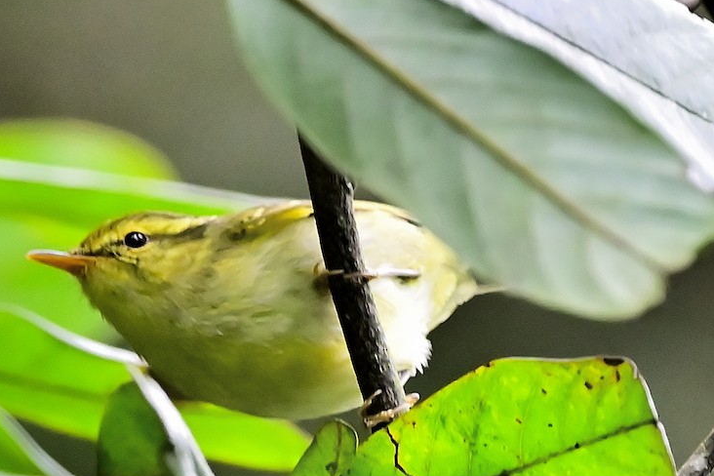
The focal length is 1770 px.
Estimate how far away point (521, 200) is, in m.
0.275
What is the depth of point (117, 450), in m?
0.313
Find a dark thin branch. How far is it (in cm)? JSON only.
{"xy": [350, 288], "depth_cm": 31.4}
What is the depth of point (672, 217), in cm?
26.7
